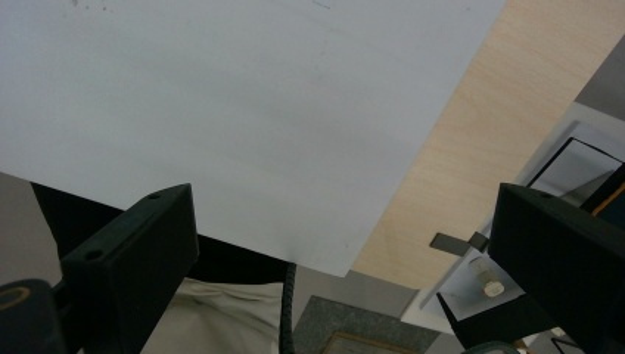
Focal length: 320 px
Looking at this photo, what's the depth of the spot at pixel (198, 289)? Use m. Approximately 0.456 m
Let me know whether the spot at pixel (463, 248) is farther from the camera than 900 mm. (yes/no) No
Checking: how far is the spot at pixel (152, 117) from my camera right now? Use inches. Approximately 12.4 in
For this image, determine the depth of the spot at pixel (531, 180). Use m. Approximately 1.336 m
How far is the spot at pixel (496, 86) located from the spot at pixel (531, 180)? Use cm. Approximately 125.4 cm
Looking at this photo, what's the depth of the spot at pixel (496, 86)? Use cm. Approximately 32.5 cm
